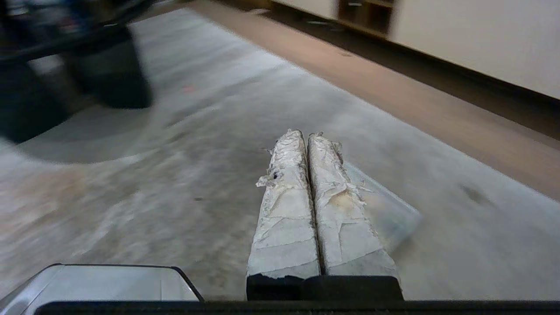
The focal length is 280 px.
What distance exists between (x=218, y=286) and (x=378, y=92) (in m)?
0.979

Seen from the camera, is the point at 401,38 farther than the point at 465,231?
Yes

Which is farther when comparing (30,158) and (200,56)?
(200,56)

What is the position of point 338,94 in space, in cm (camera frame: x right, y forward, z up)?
(24.7, 120.9, 27.6)

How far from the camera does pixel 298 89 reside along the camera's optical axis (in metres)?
1.256

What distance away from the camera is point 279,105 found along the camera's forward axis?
1.180 m

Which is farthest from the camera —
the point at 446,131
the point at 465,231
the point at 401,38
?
the point at 401,38

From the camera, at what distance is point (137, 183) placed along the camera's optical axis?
937 millimetres

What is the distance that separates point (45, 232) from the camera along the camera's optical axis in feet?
2.728

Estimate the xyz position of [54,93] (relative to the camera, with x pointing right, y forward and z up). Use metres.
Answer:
(-0.919, 1.129, 0.264)

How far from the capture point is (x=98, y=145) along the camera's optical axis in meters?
1.081

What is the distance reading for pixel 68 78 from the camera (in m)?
1.360

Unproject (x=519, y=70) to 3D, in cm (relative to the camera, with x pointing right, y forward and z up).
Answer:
(87.4, 101.5, 32.3)

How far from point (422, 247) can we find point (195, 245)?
23.76 inches

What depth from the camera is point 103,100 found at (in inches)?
47.63

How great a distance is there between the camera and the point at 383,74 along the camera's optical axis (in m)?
1.305

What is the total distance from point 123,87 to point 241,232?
803 mm

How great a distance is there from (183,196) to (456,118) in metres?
1.029

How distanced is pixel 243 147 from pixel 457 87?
37.34 inches

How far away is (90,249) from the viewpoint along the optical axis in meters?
0.783

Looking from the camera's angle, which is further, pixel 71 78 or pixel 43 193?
pixel 71 78

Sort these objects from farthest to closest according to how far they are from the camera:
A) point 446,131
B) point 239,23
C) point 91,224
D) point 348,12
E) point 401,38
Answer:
point 239,23 > point 348,12 > point 401,38 > point 446,131 > point 91,224

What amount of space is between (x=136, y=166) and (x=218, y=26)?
118.9 cm
